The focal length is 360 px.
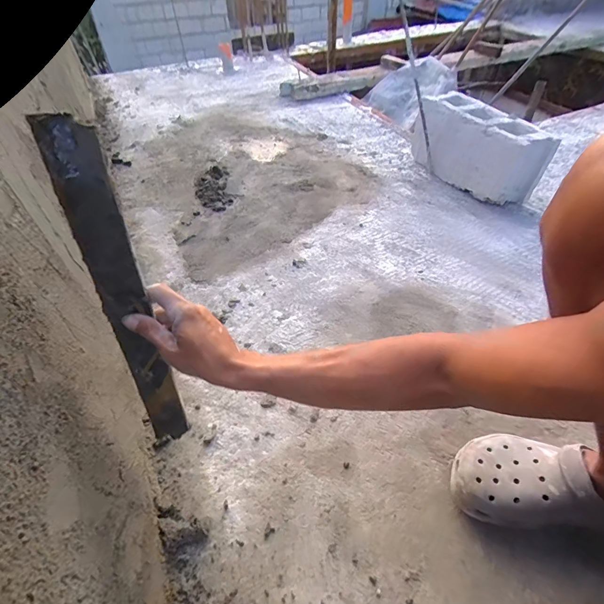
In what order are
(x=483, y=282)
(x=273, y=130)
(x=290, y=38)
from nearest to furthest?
(x=483, y=282)
(x=273, y=130)
(x=290, y=38)

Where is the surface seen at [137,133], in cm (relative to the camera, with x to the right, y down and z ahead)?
(-61.4, -63.0, 134.1)

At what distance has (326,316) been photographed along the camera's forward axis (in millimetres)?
742

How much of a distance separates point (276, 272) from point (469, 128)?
64.2cm

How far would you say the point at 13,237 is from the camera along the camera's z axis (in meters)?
0.371

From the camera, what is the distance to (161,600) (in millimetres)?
412

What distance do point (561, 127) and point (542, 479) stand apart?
133.3 centimetres

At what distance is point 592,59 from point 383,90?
1.218 metres

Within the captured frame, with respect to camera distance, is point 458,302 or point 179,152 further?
point 179,152

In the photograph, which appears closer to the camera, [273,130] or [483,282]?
[483,282]

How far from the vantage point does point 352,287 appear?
0.799 meters

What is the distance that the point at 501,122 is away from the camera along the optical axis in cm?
89.2

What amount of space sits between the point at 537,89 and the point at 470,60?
480 mm

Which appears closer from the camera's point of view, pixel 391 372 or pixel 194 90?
pixel 391 372

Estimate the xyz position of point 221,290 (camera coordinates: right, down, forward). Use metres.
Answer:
(-0.177, -0.025, 0.789)

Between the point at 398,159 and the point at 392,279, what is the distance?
0.572 m

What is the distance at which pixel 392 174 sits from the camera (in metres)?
1.108

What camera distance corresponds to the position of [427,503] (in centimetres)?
50.9

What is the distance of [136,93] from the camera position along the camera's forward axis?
163.4 cm

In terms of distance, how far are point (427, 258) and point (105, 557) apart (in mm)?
786

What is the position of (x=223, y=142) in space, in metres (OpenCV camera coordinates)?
(-0.282, -0.570, 1.285)

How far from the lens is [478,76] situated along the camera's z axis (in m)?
1.980

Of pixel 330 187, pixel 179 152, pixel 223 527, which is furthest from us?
pixel 179 152
